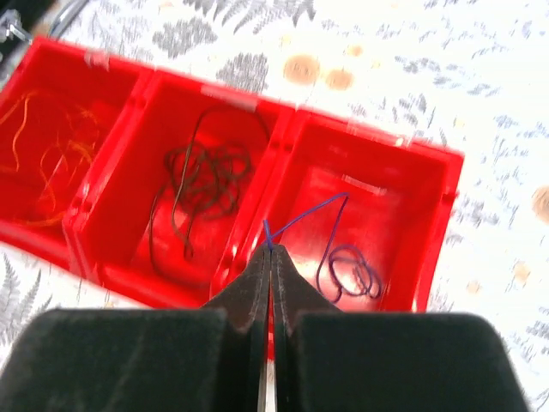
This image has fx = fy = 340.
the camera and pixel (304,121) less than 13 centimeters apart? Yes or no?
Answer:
No.
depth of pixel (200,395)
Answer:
3.0 centimeters.
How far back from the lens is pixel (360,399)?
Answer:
2.9 centimeters.
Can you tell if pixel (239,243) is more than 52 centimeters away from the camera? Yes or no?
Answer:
No.
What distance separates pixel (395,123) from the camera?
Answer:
31.9 centimeters.
